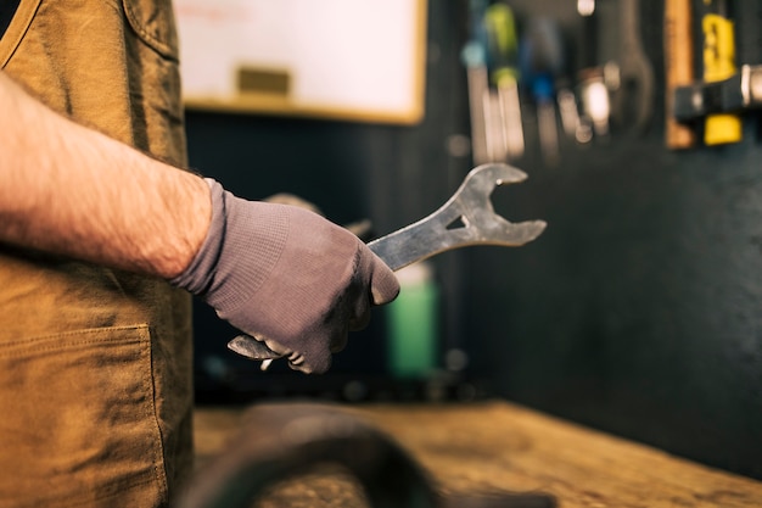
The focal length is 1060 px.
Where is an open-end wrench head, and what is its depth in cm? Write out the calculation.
Position in the image: (485, 208)
Edges: (471, 169), (515, 246)
Span in pixels = √((515 - 471)² + (246 - 169)²) = 89 px
Actual span ≈ 8.0 cm
Distance = focal length × actual span / span in pixels = 1060 × 8.0 / 89 = 95.3 cm
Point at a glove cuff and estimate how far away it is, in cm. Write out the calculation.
Position in the image: (234, 246)
Edges: (207, 301), (261, 202)
Span in pixels = √((261 - 207)² + (301 - 202)²) = 113 px
Actual span ≈ 8.8 cm
Distance = focal length × actual span / span in pixels = 1060 × 8.8 / 113 = 82.5 cm
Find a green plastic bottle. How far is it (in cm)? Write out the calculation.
Position in the image: (413, 324)
Edges: (409, 378), (419, 262)
Span in pixels = √((419 - 409)² + (378 - 262)²) = 116 px
Actual span ≈ 18.7 cm
Distance = focal length × actual span / span in pixels = 1060 × 18.7 / 116 = 170.9 cm
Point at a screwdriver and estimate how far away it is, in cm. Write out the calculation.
Position in the image: (543, 79)
Edges: (538, 17), (549, 165)
Span in pixels = √((549 - 538)² + (165 - 17)²) = 148 px
Actual span ≈ 20.6 cm
Distance = focal length × actual span / span in pixels = 1060 × 20.6 / 148 = 147.5 cm
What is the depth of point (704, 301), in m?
1.194
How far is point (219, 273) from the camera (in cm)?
83.2
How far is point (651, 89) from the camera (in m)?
1.256
